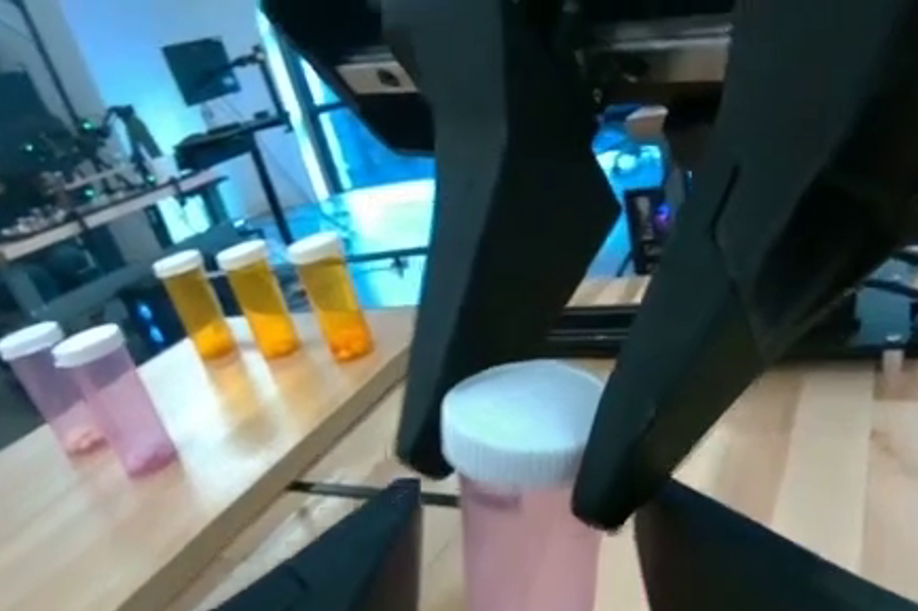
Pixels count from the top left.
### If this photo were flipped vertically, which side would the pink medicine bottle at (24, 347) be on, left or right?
left

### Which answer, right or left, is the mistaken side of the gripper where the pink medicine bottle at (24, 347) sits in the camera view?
right

